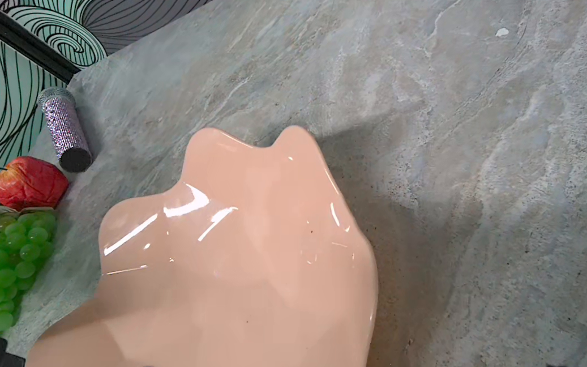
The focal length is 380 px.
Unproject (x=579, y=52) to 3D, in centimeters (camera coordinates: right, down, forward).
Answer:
(17.6, -7.5, 20.9)

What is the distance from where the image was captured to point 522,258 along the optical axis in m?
0.183

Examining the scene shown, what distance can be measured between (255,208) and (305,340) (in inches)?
3.68

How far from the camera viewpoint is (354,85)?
12.57 inches

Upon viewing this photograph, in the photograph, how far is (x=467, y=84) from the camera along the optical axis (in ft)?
0.819

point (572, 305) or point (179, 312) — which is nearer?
point (572, 305)

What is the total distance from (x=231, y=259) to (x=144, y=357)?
8.6cm

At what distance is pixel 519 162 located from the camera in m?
0.204

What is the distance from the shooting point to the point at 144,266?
1.025 feet

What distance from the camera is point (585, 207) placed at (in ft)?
0.570

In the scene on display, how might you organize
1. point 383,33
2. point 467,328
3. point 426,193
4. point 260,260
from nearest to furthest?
1. point 467,328
2. point 426,193
3. point 260,260
4. point 383,33

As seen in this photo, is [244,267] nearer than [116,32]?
Yes

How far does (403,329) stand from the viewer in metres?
0.205

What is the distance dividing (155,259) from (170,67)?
336mm

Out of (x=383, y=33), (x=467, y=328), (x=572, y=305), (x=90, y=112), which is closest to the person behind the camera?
(x=572, y=305)

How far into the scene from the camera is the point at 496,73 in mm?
239

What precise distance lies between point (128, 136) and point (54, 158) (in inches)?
8.14

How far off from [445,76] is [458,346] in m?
0.172

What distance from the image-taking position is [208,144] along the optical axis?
28.6 cm

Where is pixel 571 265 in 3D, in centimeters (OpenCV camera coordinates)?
(13.4, 3.7, 16.7)

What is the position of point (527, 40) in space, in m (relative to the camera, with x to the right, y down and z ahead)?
(0.159, -0.090, 0.235)

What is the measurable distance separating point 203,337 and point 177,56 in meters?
0.408
